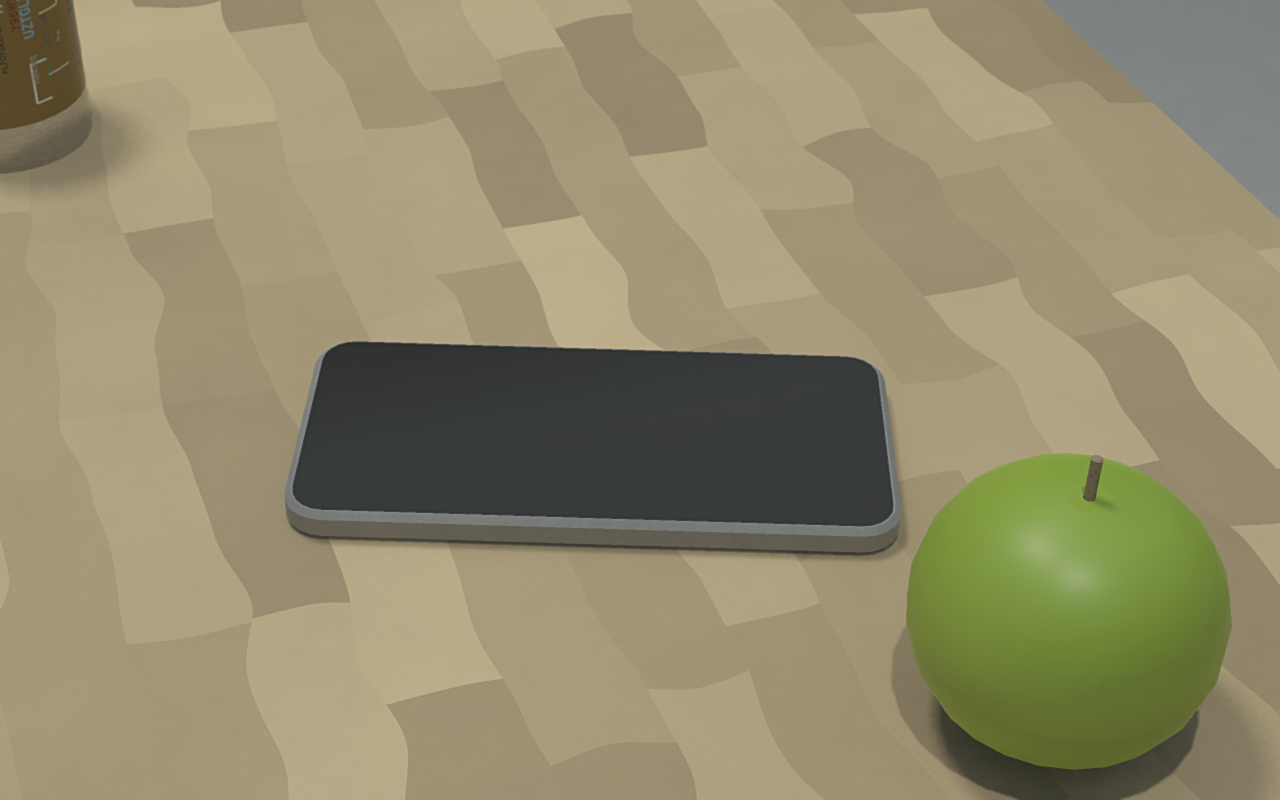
The front-to-back separation from the phone seen at (596, 448) back to the spot at pixel (477, 42) is 18.5 centimeters.
Seen from the camera, of the spot at pixel (1147, 682) and the spot at pixel (403, 533) the further one is the spot at pixel (403, 533).
Seen from the camera, the spot at pixel (569, 378) lies at a depth of 53.7 centimeters.
